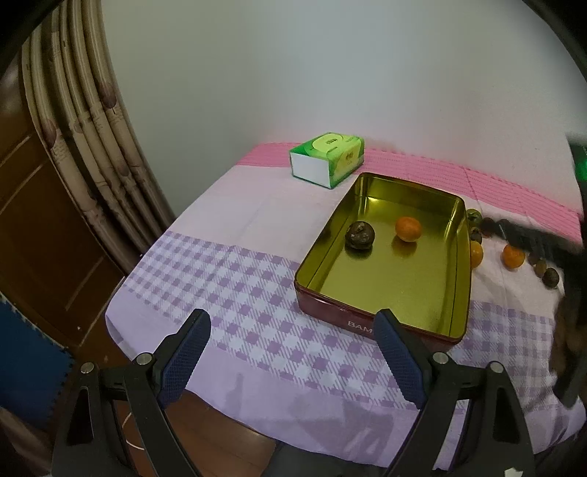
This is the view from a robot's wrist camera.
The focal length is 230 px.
Prompt: the surface at [337, 144] or the gold tin tray located at [455, 257] nearer to camera
A. the surface at [337, 144]
B. the gold tin tray located at [455, 257]
Response: B. the gold tin tray located at [455, 257]

Prompt: Is the orange tangerine located at [408, 228] nearer the camera than the green tissue box located at [327, 159] is?
A. No
B. Yes
Response: B. Yes

Prompt: Depth ordering question: the dark round fruit located at [360, 235] in front of the surface at [212, 224] relative to the camera?
A. Yes
B. No
Response: A. Yes

Prompt: Could you estimate how much farther the surface at [396, 133] is from the camera than the surface at [251, 418]?
A. 280 millimeters
B. 195 millimeters
C. 402 millimeters
Response: A. 280 millimeters

Prompt: What depth would a depth sensor at the camera report for the surface at [259, 399]?
A. 258 millimeters
B. 179 millimeters
C. 125 millimeters
Response: B. 179 millimeters

Prompt: What's the range from the camera to the surface at [156, 271]?
A. 315 millimeters
B. 512 millimeters
Response: A. 315 millimeters

Prompt: Give the depth of the surface at [357, 338] relative to the camera.
A. 210 millimeters
B. 147 millimeters
Response: A. 210 millimeters

Prompt: Estimate, in the real 3D scene, the distance from the green tissue box located at [327, 159] to the dark round fruit located at [360, 235].
A. 245 millimeters
B. 375 millimeters
C. 105 millimeters
D. 161 millimeters
Response: D. 161 millimeters

